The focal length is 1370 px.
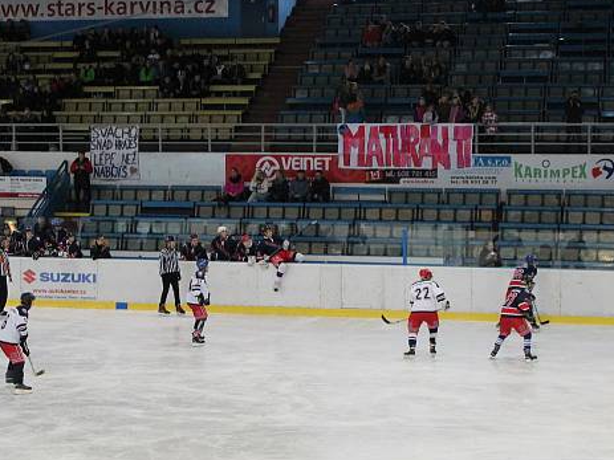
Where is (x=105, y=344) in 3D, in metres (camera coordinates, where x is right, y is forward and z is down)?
(-3.05, 20.67, 1.73)

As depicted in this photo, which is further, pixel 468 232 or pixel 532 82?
pixel 532 82

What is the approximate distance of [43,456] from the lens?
1301 cm

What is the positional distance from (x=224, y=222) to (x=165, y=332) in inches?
177

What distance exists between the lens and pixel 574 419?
49.3ft

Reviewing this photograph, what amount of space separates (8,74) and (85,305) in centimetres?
1190

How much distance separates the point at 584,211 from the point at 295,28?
14388 millimetres

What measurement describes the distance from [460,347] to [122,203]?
10.2m

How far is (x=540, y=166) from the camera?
2795 centimetres

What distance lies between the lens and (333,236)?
24.7 meters

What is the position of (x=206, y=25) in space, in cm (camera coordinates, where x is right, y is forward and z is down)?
(-278, 3769, -564)

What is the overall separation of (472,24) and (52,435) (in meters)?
22.8

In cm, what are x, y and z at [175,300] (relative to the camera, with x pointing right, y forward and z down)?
(-232, 2415, 124)

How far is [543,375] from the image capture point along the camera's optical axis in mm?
17921

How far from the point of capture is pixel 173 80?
3357cm

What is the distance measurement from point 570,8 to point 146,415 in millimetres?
23020

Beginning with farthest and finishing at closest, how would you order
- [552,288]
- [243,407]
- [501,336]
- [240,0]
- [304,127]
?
[240,0], [304,127], [552,288], [501,336], [243,407]

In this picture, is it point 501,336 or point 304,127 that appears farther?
point 304,127

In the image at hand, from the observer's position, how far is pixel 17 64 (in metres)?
35.8

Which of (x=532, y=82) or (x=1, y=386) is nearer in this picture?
(x=1, y=386)

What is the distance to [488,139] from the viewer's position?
28.7m

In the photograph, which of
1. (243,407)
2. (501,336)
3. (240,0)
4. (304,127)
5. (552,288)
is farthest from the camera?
(240,0)

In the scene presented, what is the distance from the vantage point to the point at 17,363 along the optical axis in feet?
53.6
